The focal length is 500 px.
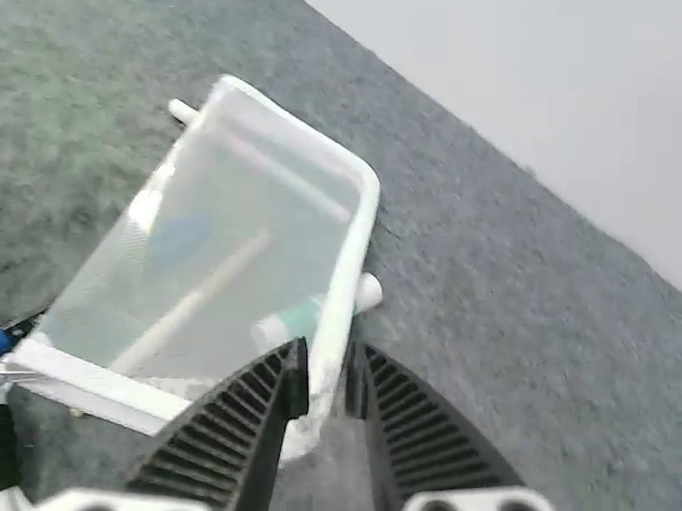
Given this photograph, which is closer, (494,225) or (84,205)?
(84,205)

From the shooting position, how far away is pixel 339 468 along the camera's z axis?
25.9cm

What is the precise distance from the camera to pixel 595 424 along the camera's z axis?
33.8cm

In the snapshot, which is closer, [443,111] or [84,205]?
[84,205]

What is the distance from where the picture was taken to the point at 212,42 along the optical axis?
407mm

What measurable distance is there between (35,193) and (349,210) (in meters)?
0.19

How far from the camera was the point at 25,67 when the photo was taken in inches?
12.62

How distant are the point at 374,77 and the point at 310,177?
168 mm

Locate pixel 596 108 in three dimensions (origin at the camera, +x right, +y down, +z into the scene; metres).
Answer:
(0.218, -0.125, 0.421)

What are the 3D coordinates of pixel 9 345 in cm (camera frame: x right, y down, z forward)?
(-15.0, 4.1, 22.7)

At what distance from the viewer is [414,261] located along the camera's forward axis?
35.5cm

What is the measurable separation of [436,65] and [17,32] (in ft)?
1.12

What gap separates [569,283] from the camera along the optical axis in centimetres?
40.1

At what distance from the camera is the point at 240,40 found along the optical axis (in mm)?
424

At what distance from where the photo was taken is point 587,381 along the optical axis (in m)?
0.36

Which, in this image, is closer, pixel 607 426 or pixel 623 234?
pixel 607 426

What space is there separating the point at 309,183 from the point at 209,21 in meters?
0.19

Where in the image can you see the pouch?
(352, 253)
